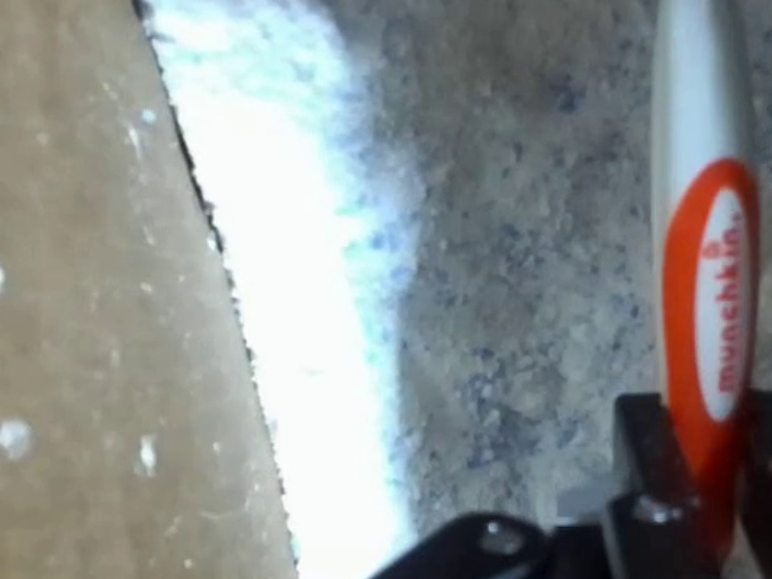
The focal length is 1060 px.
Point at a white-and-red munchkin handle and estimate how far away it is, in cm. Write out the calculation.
Position in the image: (707, 243)
Opposite edges: (655, 241), (758, 235)
Size in pixels = √((758 - 655)² + (241 - 235)²) = 103 px
True size ≈ 1.4 cm
Distance = focal length · true size / size in pixels = 1060 · 1.4 / 103 = 14.4 cm
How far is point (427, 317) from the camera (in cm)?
20.9
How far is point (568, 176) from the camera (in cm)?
21.2
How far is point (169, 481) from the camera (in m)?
0.13
